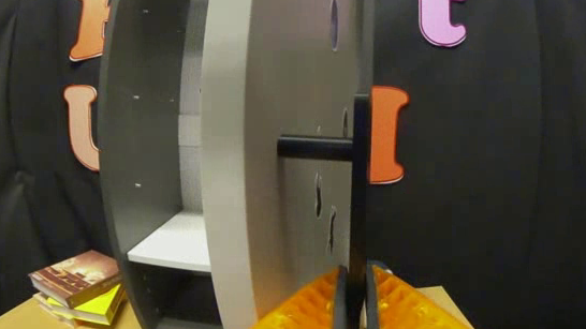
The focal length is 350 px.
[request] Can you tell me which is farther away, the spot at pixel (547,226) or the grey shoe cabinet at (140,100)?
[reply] the spot at pixel (547,226)
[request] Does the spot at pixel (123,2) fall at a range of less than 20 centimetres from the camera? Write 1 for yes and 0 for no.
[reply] 0
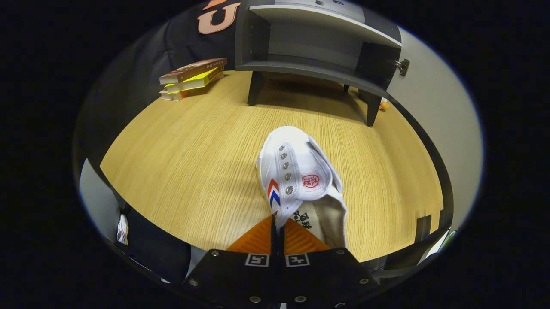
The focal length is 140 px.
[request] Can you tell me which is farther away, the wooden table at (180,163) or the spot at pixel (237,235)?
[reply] the wooden table at (180,163)
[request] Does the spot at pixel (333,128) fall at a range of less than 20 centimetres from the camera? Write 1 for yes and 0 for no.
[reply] 0
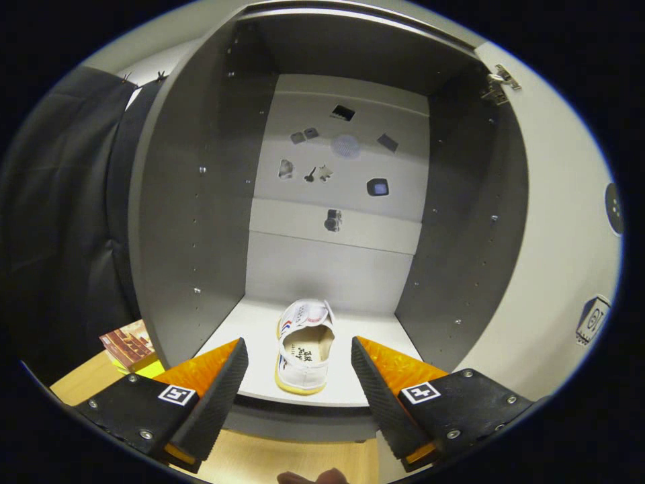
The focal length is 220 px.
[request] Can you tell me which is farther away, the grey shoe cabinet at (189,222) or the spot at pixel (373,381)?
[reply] the grey shoe cabinet at (189,222)
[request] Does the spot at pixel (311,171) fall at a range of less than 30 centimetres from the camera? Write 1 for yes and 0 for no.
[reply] 0
